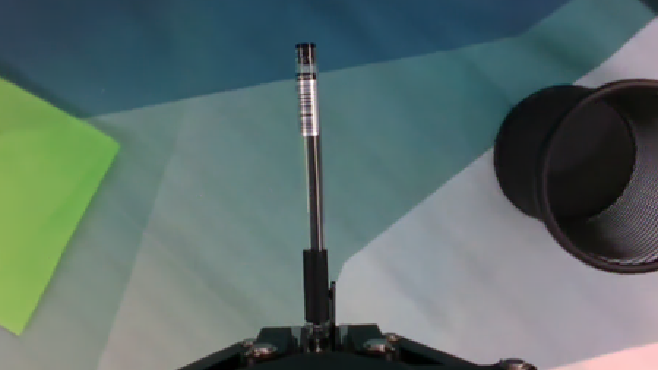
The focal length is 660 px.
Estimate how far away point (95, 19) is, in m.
0.388
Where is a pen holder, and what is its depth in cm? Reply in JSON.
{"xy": [616, 164], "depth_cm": 39.6}
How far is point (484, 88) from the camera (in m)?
0.392
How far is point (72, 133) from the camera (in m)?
0.396
